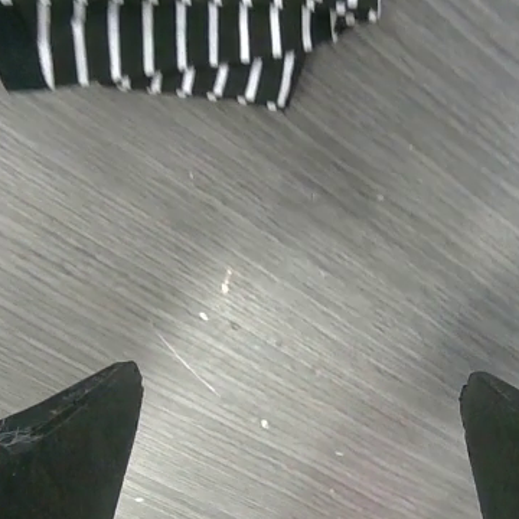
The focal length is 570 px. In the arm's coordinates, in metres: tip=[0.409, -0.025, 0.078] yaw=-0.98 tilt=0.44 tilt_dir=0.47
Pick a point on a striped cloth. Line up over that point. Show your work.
Striped cloth: at (199, 30)
Going straight down, the gripper lands at: (290, 280)
Offset right in the image ≈ -0.027 m
Offset up in the image ≈ 0.083 m
Image right, in the arm's axes = (cos(yaw), sin(yaw)) = (cos(-0.98), sin(-0.98)) = (0.557, -0.830)
Image up, in the arm's axes = (-sin(yaw), cos(yaw)) = (0.830, 0.557)
Move = offset right × image right + offset up × image up = -0.027 × (0.557, -0.830) + 0.083 × (0.830, 0.557) = (0.054, 0.069) m
Goal = tip + move = (0.409, -0.025) + (0.054, 0.069) = (0.463, 0.044) m
Length of the move = √(0.054² + 0.069²) = 0.088 m
Lined up before moving (within 0.02 m)? 0.088 ≥ 0.02, so no
